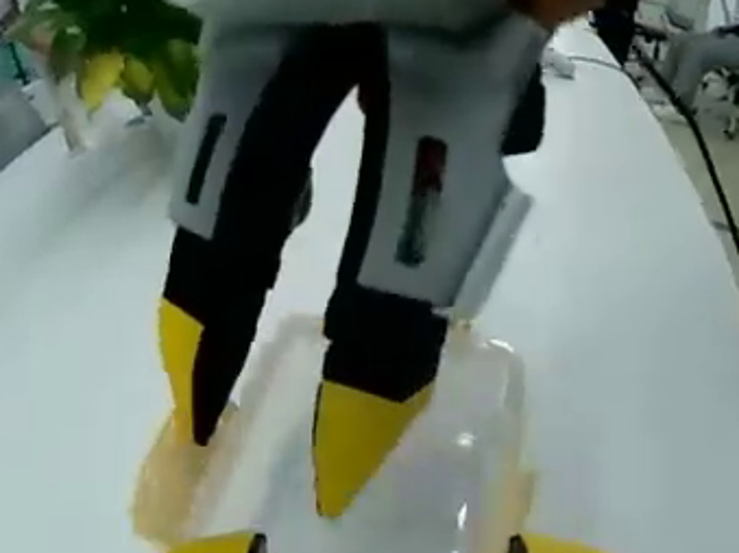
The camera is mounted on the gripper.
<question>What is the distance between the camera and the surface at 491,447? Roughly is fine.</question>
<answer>21 centimeters</answer>
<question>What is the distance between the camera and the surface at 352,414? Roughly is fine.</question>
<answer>10 centimeters</answer>
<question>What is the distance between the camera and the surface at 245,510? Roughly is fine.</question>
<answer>20 centimeters</answer>
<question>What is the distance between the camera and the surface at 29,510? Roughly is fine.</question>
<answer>21 centimeters</answer>
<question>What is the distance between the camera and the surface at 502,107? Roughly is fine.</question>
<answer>8 centimeters</answer>
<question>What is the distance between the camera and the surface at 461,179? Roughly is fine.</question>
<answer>9 centimeters</answer>
